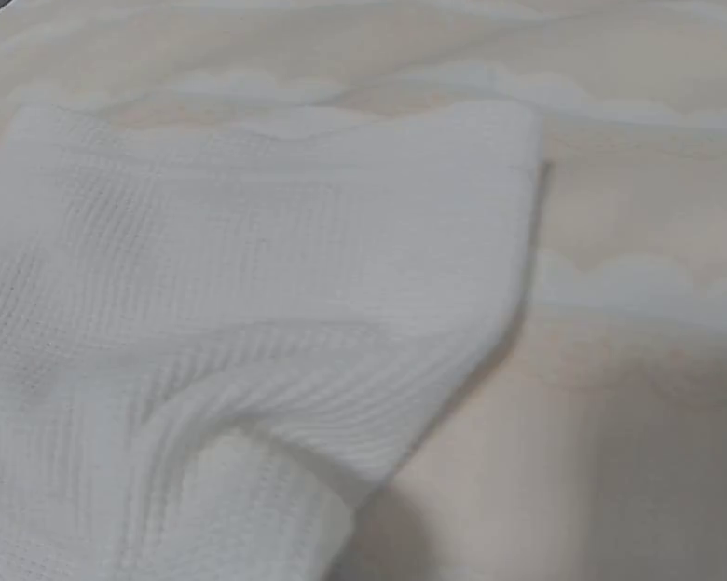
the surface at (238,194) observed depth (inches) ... 5.1
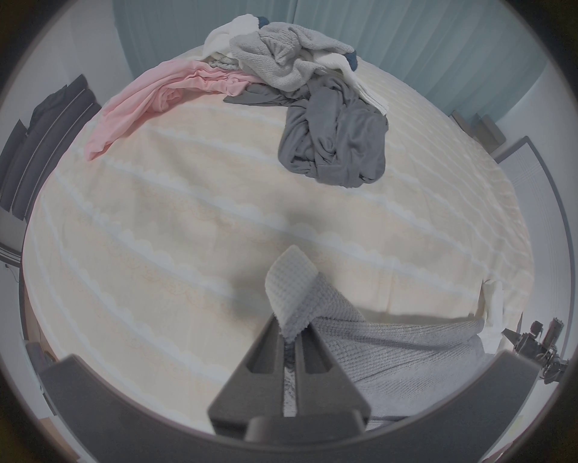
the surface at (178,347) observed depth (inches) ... 4.1
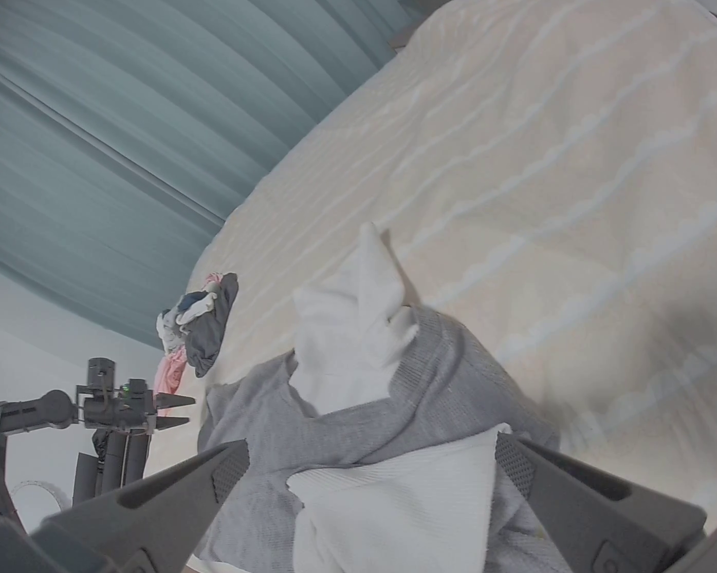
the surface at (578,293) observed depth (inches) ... 6.2
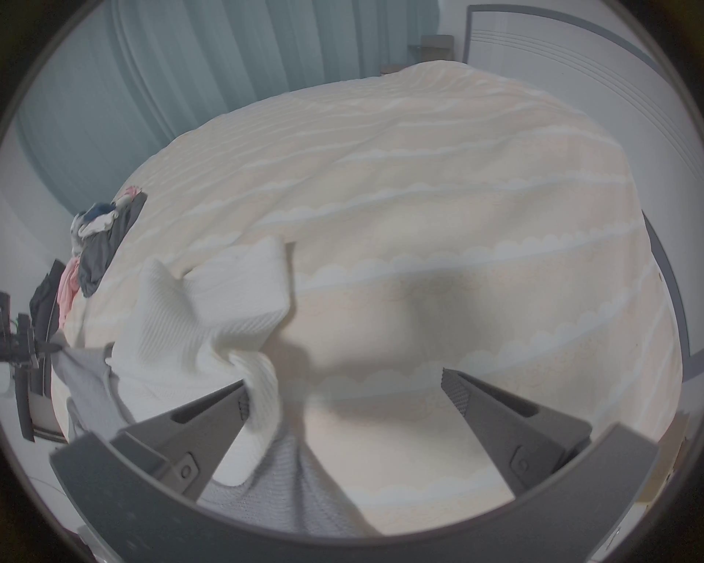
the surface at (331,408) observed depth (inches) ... 4.2
